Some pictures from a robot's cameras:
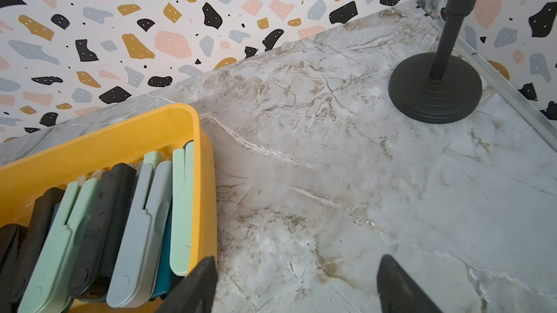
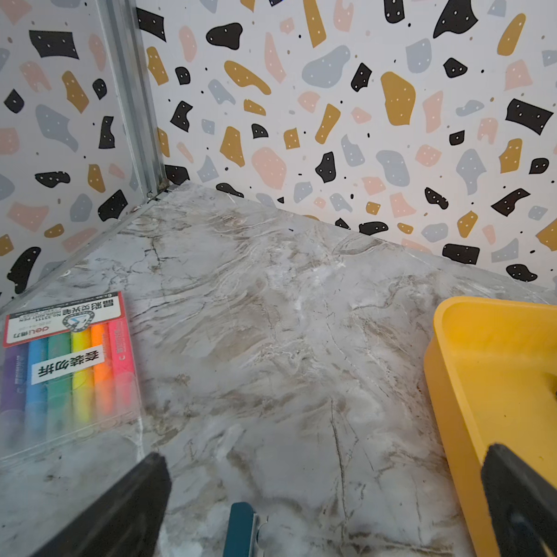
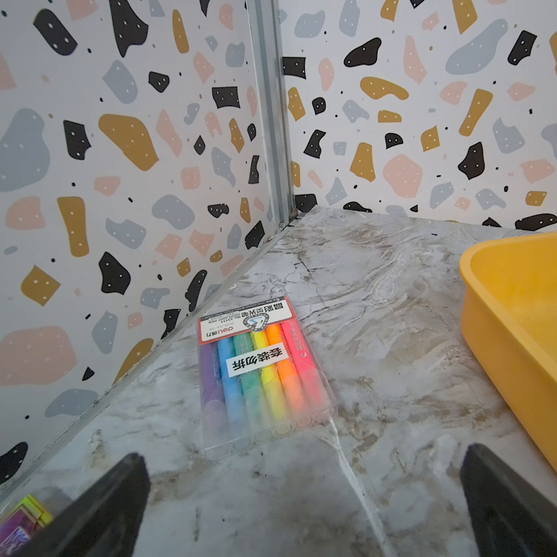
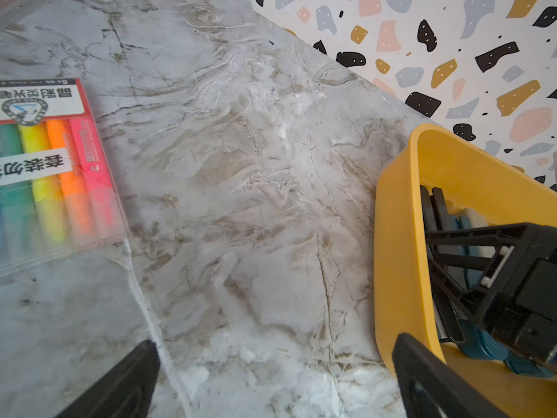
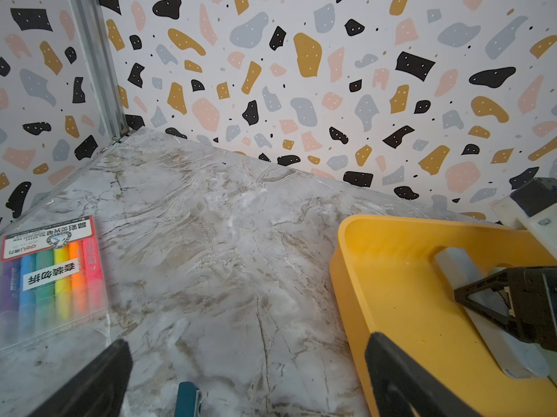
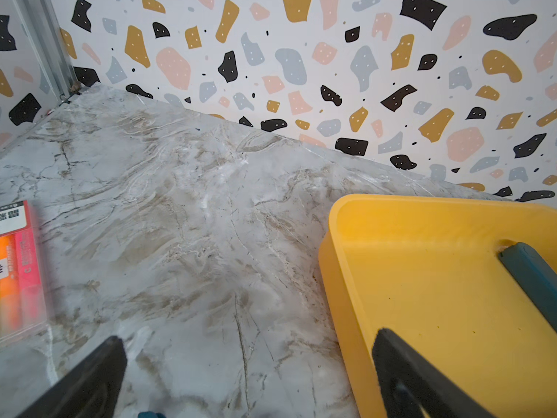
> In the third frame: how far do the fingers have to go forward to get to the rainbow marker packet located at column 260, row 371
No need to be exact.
13 centimeters.
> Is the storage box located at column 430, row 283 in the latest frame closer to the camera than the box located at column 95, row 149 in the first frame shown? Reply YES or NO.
YES.
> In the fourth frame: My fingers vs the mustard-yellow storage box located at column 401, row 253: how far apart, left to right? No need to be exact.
Right by 10 centimeters.
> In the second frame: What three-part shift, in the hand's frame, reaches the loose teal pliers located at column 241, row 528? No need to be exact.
Left by 5 centimeters, down by 13 centimeters, forward by 5 centimeters.
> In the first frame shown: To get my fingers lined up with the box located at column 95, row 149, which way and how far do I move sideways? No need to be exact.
Left by 30 centimeters.
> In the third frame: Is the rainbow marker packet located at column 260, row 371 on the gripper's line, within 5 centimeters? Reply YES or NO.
NO.
